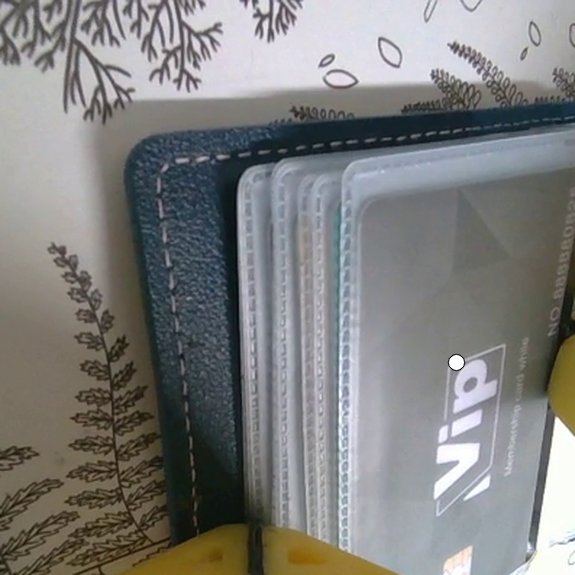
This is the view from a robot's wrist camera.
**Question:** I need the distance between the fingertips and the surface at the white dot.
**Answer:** 46 mm.

